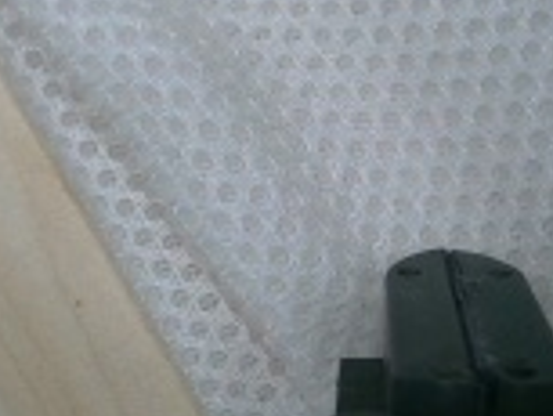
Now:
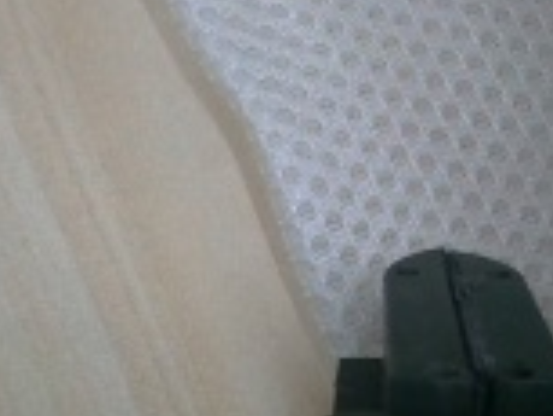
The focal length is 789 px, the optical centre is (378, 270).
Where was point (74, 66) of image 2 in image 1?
out of view
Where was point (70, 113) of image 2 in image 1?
out of view
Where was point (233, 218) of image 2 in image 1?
out of view
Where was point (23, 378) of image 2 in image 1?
out of view
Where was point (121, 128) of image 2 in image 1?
out of view
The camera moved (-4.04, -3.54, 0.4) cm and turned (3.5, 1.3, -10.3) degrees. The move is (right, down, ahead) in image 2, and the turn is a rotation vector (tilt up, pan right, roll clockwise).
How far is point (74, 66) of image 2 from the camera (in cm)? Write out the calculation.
Same point in image 1: out of view, so can't triangulate
Depth by eye ≈ 11.6 cm
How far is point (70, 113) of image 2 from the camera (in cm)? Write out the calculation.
Same point in image 1: out of view, so can't triangulate
Depth by eye ≈ 11.5 cm
